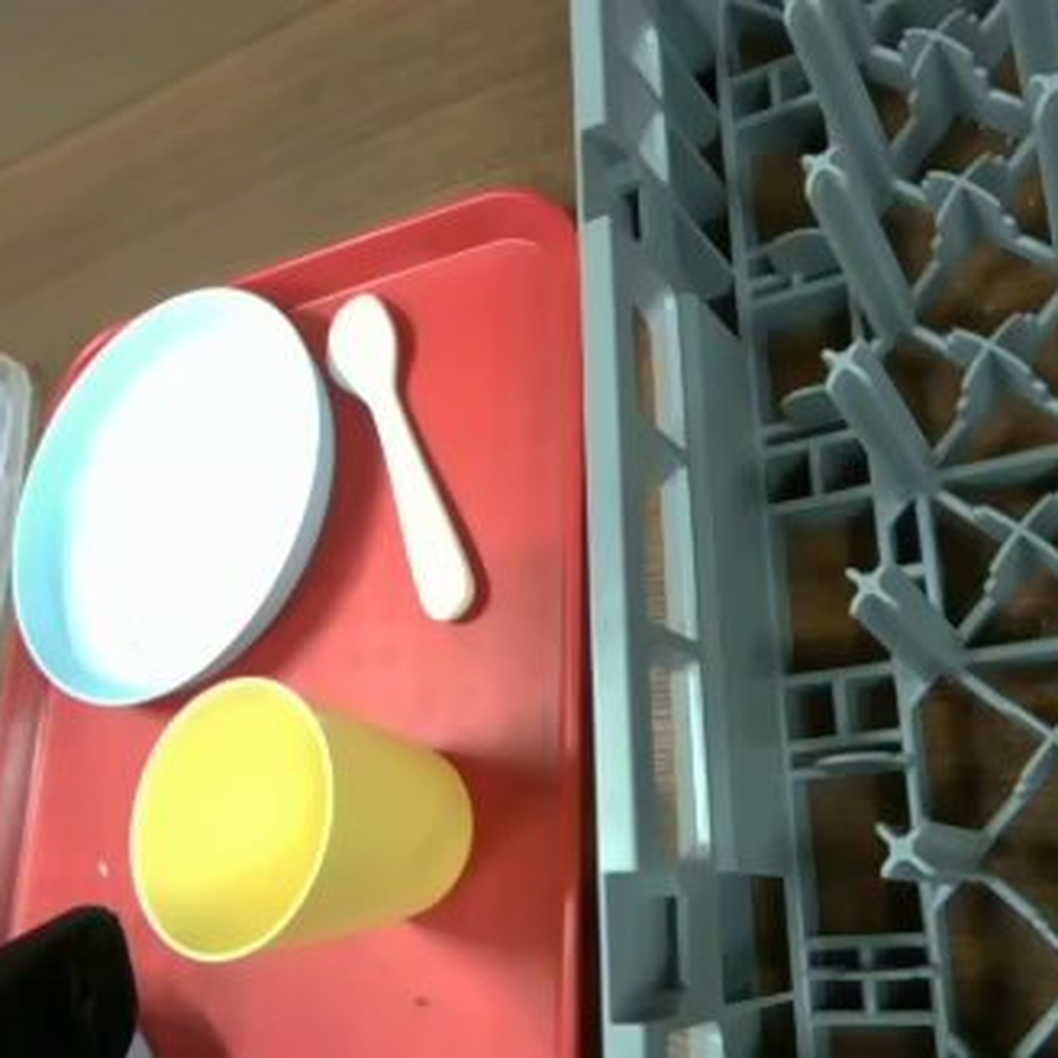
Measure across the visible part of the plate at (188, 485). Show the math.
Actual size ≈ 18.4 cm
Opposite edges: (75, 698), (271, 305)
Size in the image = √((271 − 75)² + (698 − 305)²) = 439 px
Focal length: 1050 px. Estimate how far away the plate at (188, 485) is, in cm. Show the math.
Distance = focal length × actual size ÷ size in the image = 1050 × 18.4 ÷ 439 = 44.0 cm
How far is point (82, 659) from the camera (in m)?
0.45
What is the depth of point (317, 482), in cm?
40.0
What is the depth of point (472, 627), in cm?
37.0
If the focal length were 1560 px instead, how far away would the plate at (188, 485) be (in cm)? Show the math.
Distance = focal length × actual size ÷ size in the image = 1560 × 18.4 ÷ 439 = 65.4 cm
